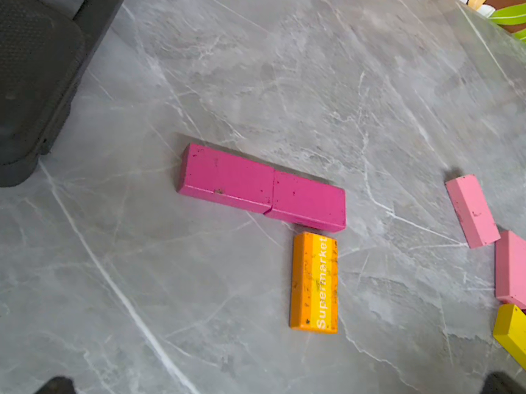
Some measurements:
### From the image, estimate how long the plain wood block located at 227,179 really is.
60 mm.

### The plain wood block located at 227,179 width?
30 mm.

### Which has more distance from the camera: the plain wood block located at 227,179 or the wooden block located at 467,197?
The wooden block.

